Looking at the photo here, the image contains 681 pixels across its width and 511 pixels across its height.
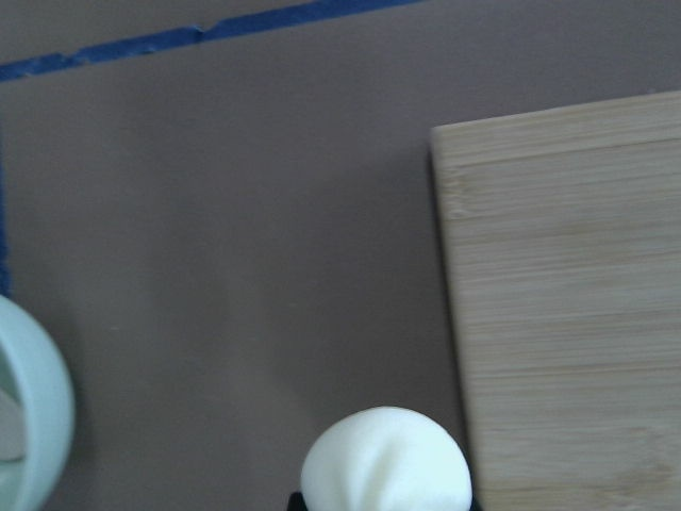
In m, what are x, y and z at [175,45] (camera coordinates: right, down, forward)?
(-0.087, -0.109, 0.257)

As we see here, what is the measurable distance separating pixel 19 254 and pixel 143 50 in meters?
0.13

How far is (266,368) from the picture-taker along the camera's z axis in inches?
9.70

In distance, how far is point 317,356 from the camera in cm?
24.2

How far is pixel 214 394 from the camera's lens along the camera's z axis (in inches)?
9.83

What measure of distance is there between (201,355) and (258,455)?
57 millimetres

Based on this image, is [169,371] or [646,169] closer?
[646,169]

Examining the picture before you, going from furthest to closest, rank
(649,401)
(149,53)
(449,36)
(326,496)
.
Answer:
(149,53)
(449,36)
(649,401)
(326,496)

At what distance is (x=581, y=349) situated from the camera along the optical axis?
0.690 feet

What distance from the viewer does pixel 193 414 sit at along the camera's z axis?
251 mm

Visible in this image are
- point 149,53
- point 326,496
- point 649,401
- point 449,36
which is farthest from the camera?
point 149,53

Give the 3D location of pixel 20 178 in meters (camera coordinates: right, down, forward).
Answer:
(-0.176, -0.041, 0.269)

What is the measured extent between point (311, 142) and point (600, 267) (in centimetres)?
14.5

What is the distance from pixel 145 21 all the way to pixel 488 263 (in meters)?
0.21

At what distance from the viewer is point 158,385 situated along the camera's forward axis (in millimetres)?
254

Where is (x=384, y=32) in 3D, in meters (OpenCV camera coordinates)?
(0.021, -0.108, 0.241)

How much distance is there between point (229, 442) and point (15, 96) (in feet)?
0.72

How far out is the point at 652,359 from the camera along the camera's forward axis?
0.21m

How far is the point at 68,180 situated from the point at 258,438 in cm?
16.9

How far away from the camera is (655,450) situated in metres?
0.20

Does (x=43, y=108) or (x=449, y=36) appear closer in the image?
(x=449, y=36)

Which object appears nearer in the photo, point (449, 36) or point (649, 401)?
point (649, 401)

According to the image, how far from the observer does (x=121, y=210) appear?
0.848 ft
